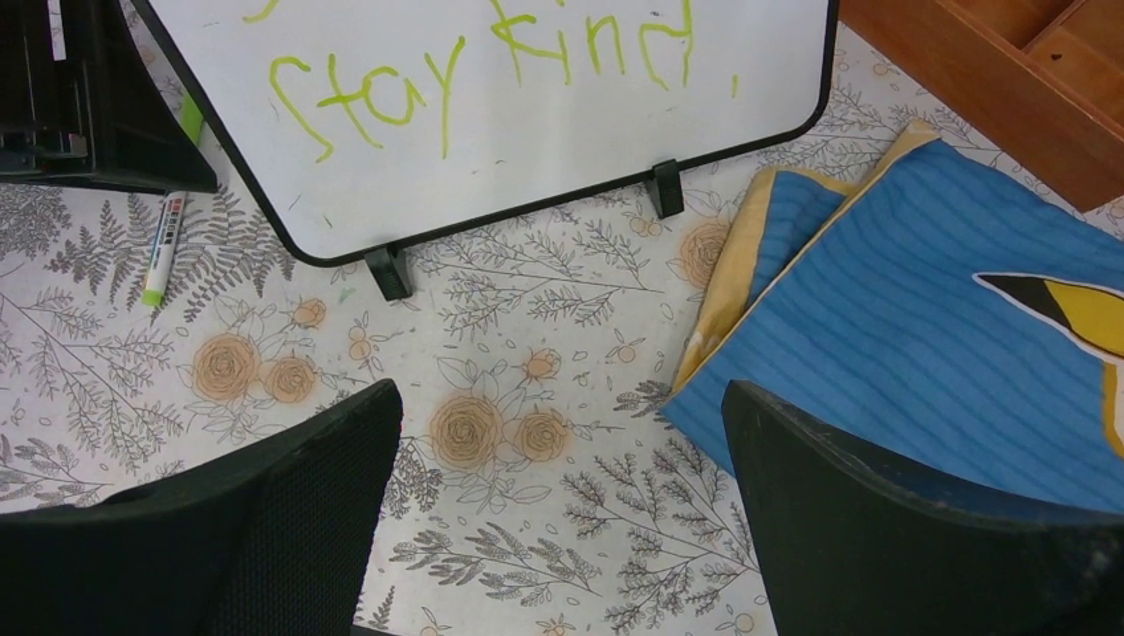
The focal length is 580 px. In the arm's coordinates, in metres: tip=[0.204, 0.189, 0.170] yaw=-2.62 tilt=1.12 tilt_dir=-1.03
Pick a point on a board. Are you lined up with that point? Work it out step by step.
Board: pixel (415, 118)
Spot straight below the gripper: (586, 432)
Gap right in the image ≈ -0.076 m
Gap up in the image ≈ 0.141 m
Image right, in the arm's axes = (cos(yaw), sin(yaw)) = (cos(-2.62), sin(-2.62)) = (-0.867, -0.498)
Image up, in the arm's axes = (-sin(yaw), cos(yaw)) = (0.498, -0.867)
Move = gap right × image right + gap up × image up = -0.076 × (-0.867, -0.498) + 0.141 × (0.498, -0.867) = (0.136, -0.084) m
Goal = tip + move = (0.204, 0.189) + (0.136, -0.084) = (0.340, 0.105) m
Length of the move = √(0.136² + (-0.084)²) = 0.160 m
Lined up (within 0.02 m)? 0.160 ≥ 0.02, so no
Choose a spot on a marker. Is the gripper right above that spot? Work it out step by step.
Marker: pixel (162, 272)
Spot straight below the gripper: (586, 432)
Gap right in the image ≈ -0.252 m
Gap up in the image ≈ 0.096 m
Image right, in the arm's axes = (cos(yaw), sin(yaw)) = (cos(-2.62), sin(-2.62)) = (-0.867, -0.498)
Image up, in the arm's axes = (-sin(yaw), cos(yaw)) = (0.498, -0.867)
Move = gap right × image right + gap up × image up = -0.252 × (-0.867, -0.498) + 0.096 × (0.498, -0.867) = (0.266, 0.042) m
Goal = tip + move = (0.204, 0.189) + (0.266, 0.042) = (0.470, 0.231) m
Length of the move = √(0.266² + 0.042²) = 0.269 m
Lined up (within 0.02 m)? 0.269 ≥ 0.02, so no
